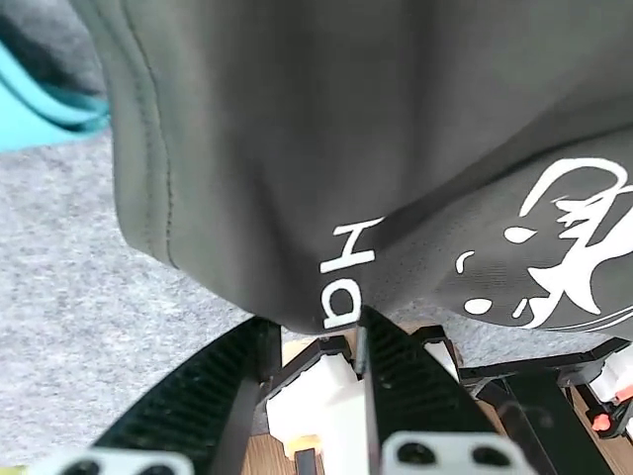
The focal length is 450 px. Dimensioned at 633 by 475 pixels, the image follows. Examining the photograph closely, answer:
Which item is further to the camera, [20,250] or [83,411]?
[83,411]

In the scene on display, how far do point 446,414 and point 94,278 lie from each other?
11.7 cm

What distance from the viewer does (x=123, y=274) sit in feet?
0.493

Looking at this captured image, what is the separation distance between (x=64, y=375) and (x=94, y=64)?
5.58 inches

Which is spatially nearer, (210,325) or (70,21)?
(70,21)

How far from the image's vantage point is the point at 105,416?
22.1 centimetres

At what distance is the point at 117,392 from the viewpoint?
20.6 cm

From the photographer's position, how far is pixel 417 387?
0.094 metres

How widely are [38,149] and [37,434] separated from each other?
0.577ft

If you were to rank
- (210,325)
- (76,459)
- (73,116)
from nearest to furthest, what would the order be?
(76,459)
(73,116)
(210,325)

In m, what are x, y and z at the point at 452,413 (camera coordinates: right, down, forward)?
(0.028, 0.034, 0.087)

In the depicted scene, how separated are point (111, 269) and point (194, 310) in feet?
0.122

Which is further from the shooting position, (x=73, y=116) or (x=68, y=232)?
(x=68, y=232)

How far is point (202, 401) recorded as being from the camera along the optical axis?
91 millimetres

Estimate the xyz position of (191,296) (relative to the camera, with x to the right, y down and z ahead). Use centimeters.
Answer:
(-4.2, 2.3, 16.6)

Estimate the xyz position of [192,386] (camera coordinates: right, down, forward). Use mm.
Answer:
(-24, 32, 95)

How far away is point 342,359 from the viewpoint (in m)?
0.204

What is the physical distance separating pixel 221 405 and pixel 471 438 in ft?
0.155

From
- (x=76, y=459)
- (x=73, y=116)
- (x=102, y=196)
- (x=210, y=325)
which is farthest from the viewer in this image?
(x=210, y=325)

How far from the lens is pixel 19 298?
5.87 inches

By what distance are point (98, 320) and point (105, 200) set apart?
0.197ft

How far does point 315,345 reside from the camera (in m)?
0.205

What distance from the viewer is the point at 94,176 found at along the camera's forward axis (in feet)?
0.394
